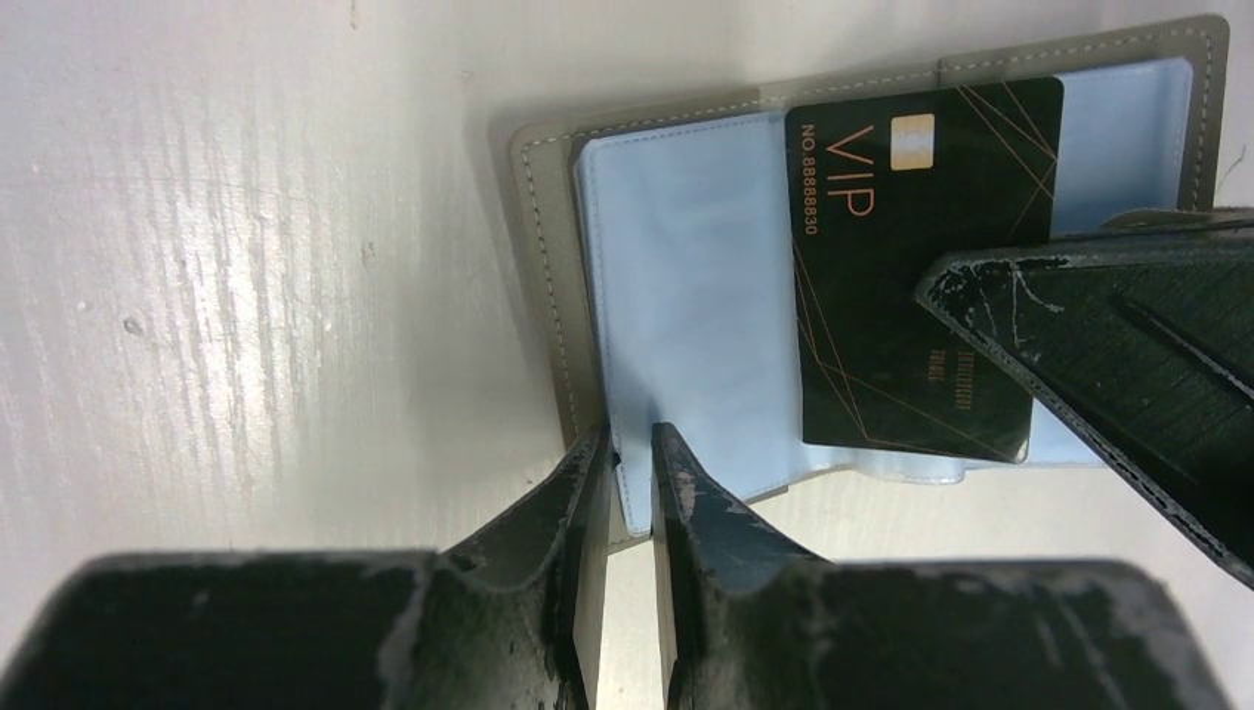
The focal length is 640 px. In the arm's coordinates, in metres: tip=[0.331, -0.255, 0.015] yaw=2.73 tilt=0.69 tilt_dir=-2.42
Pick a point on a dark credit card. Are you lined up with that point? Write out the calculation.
Dark credit card: at (920, 169)
Spot straight below the gripper: (621, 428)
Offset right in the picture ≈ 0.062 m
Offset up in the picture ≈ 0.060 m
Picture right, in the arm's axes = (cos(yaw), sin(yaw)) = (cos(2.73), sin(2.73)) = (-0.916, 0.400)
Picture up, in the arm's axes = (-sin(yaw), cos(yaw)) = (-0.400, -0.916)
Move = offset right × picture right + offset up × picture up = 0.062 × (-0.916, 0.400) + 0.060 × (-0.400, -0.916) = (-0.081, -0.030) m
Goal = tip + move = (0.331, -0.255) + (-0.081, -0.030) = (0.250, -0.285) m
Length of the move = √((-0.081)² + (-0.030)²) = 0.086 m
Lined up (within 0.02 m)? 0.086 ≥ 0.02, so no
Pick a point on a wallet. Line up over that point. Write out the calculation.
Wallet: at (651, 184)
Spot straight below the gripper: (621, 428)
Offset right in the picture ≈ 0.007 m
Offset up in the picture ≈ 0.057 m
Picture right, in the arm's axes = (cos(yaw), sin(yaw)) = (cos(2.73), sin(2.73)) = (-0.916, 0.400)
Picture up, in the arm's axes = (-sin(yaw), cos(yaw)) = (-0.400, -0.916)
Move = offset right × picture right + offset up × picture up = 0.007 × (-0.916, 0.400) + 0.057 × (-0.400, -0.916) = (-0.029, -0.049) m
Goal = tip + move = (0.331, -0.255) + (-0.029, -0.049) = (0.302, -0.304) m
Length of the move = √((-0.029)² + (-0.049)²) = 0.057 m
Lined up already (within 0.02 m)? 0.057 ≥ 0.02, so no
